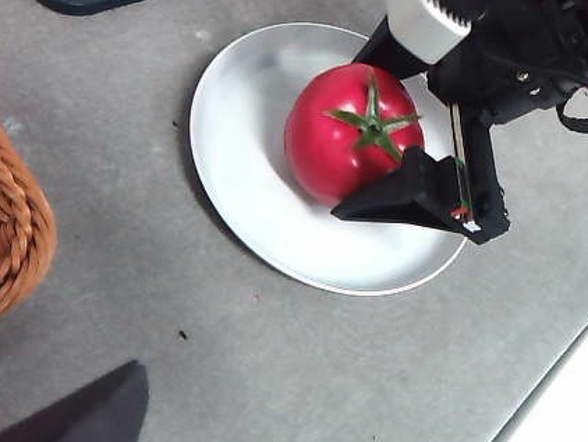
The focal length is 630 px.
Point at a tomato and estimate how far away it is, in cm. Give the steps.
Location: (353, 123)
Edges: (288, 163), (407, 92)
Span in the image = √((407 − 288)² + (163 − 92)²) = 139 px
Real span ≈ 7.8 cm
Distance from the camera = focal length × real span ÷ span in the image = 630 × 7.8 ÷ 139 = 35.4 cm
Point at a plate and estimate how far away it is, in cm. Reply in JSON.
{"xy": [251, 85], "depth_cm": 39.2}
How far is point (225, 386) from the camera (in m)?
0.316
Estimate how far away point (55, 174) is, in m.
0.322
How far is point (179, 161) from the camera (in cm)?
35.4
